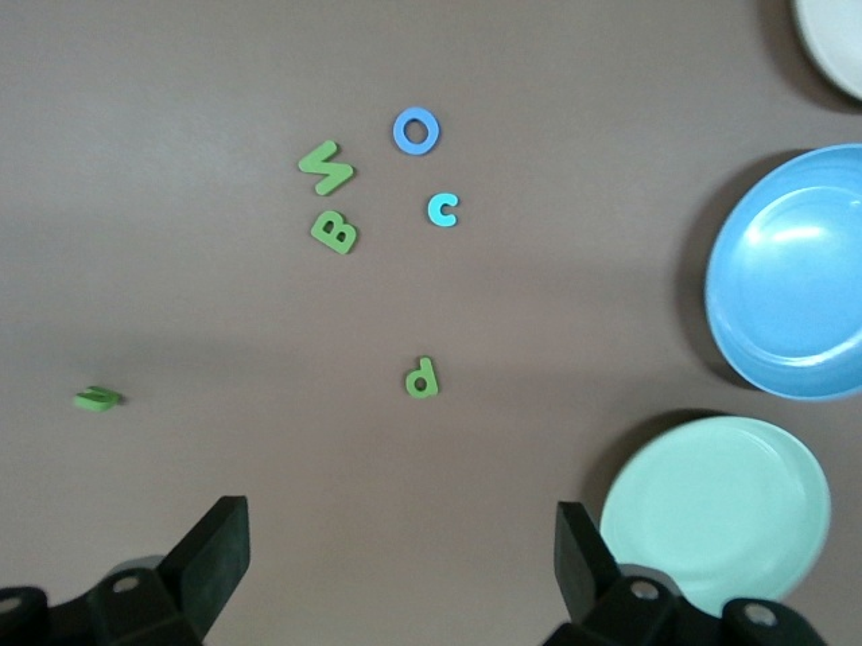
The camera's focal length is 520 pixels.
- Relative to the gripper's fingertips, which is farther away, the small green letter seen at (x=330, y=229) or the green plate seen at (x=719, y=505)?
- the green plate
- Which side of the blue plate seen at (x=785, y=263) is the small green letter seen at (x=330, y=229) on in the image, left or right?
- left
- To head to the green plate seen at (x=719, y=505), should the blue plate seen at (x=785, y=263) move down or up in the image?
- down
